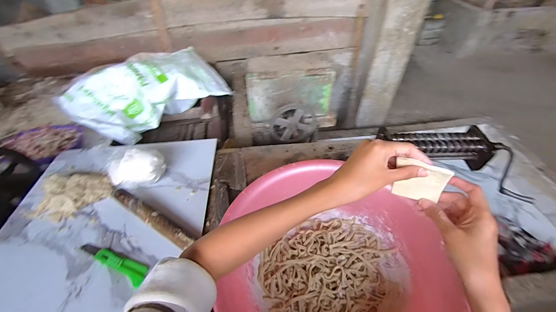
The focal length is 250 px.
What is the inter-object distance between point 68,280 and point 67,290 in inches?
0.75

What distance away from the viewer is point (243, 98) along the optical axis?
1.321 meters

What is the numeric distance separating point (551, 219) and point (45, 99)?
9.530 feet

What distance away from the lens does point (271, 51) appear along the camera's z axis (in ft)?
5.667

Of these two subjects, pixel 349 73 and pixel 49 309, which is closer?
pixel 49 309

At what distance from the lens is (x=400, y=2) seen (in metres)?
1.420

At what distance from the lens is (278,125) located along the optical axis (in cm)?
103.8

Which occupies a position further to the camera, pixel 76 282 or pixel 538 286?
pixel 538 286

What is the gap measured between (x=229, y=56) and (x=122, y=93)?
75.1 cm

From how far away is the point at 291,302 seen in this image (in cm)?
47.2

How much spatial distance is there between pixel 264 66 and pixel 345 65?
1.005 meters

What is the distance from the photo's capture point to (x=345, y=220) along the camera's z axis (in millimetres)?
598

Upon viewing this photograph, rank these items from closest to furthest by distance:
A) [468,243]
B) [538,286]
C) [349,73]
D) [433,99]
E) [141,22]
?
[468,243] → [538,286] → [141,22] → [349,73] → [433,99]

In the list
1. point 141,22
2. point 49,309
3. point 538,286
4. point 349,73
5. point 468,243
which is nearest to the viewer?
point 468,243

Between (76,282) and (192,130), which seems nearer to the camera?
(76,282)

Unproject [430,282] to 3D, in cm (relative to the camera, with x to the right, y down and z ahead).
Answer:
(26.8, 22.2, 44.6)

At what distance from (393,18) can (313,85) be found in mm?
851

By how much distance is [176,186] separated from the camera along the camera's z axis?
2.236 ft

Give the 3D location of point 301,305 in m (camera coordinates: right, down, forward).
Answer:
(0.043, 0.275, 0.467)

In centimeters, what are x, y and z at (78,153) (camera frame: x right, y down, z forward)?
(-61.2, -0.9, 78.0)

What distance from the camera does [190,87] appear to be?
121.1 centimetres

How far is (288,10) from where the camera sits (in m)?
1.554

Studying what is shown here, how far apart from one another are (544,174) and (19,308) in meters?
2.279
